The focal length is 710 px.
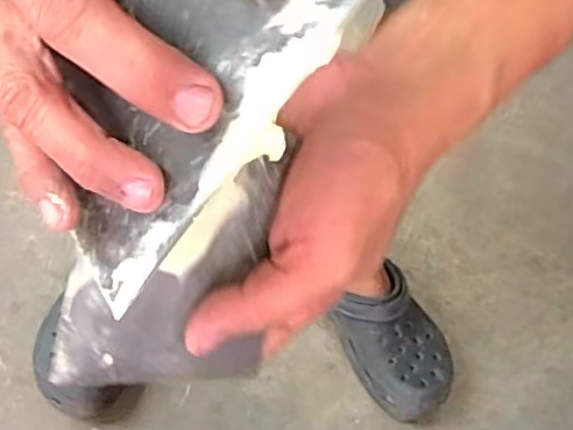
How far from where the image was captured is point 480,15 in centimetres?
28.8

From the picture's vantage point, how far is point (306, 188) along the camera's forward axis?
26.8 centimetres

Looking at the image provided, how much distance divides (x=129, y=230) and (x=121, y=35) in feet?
0.23

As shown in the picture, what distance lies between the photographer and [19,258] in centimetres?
86.6

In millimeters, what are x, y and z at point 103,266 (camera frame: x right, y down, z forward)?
(-67, 19, 253)

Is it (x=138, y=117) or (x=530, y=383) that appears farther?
(x=530, y=383)

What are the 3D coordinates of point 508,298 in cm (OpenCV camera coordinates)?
(27.2, 10.7, 94.6)

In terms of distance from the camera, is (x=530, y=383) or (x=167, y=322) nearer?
(x=167, y=322)

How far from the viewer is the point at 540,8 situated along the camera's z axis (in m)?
0.28

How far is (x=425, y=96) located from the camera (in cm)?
28.1

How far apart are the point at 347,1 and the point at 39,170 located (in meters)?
0.12

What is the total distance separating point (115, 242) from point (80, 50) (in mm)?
74

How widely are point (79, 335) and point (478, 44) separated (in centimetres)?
18.8

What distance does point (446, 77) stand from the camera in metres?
0.28

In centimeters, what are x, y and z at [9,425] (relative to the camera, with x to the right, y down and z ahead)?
(-30.2, 23.1, 73.5)

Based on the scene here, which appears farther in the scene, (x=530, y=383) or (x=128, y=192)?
(x=530, y=383)

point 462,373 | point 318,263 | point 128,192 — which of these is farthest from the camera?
point 462,373

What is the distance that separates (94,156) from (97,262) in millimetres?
50

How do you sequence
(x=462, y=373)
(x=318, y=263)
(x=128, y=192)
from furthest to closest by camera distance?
(x=462, y=373) → (x=318, y=263) → (x=128, y=192)

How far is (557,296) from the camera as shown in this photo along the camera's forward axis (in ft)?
3.14

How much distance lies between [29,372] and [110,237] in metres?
0.59

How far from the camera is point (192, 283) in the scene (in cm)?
28.8

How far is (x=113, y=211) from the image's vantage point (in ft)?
0.81
